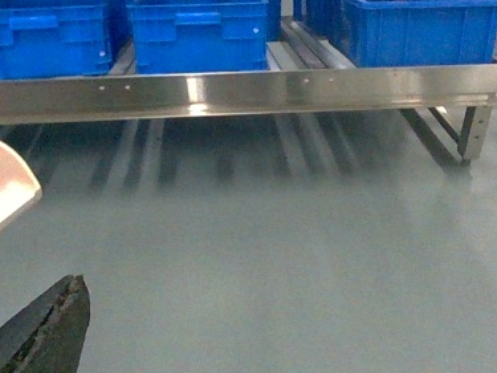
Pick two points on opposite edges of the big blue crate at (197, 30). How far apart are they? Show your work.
True size: about 30.0 cm
Edge pixels: (135, 32), (266, 28)
Size in pixels = sqrt((266 - 135)^2 + (32 - 28)^2) = 131 px
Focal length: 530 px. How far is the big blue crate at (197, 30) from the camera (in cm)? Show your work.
Depth = focal length * true size / size in pixels = 530 * 30.0 / 131 = 121.4 cm
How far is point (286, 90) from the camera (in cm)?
124.4
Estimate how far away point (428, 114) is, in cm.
184.5
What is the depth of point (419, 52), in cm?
127.2
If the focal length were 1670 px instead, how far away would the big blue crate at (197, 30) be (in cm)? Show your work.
Depth = focal length * true size / size in pixels = 1670 * 30.0 / 131 = 382.4 cm
